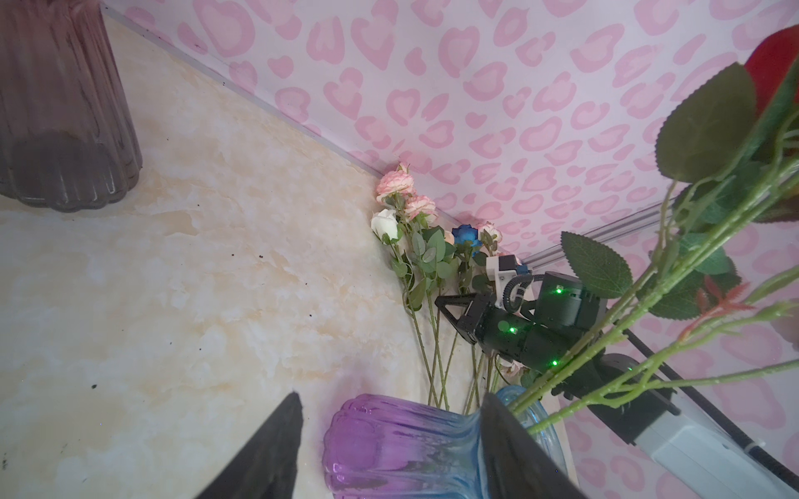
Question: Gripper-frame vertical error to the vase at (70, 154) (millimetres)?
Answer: The up/down move of the end effector in its own frame that lines it up with the vase at (70, 154) is 52 millimetres up.

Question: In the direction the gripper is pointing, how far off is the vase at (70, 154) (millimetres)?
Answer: The vase at (70, 154) is 165 millimetres ahead.

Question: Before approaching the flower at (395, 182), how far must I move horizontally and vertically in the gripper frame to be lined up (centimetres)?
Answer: It's 1.8 centimetres right and 4.0 centimetres down in the gripper's frame.

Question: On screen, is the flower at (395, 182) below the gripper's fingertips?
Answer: No.

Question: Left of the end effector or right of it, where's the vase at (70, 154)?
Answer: The answer is left.

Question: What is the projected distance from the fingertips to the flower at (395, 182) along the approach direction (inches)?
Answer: About 17.6 inches along the axis.

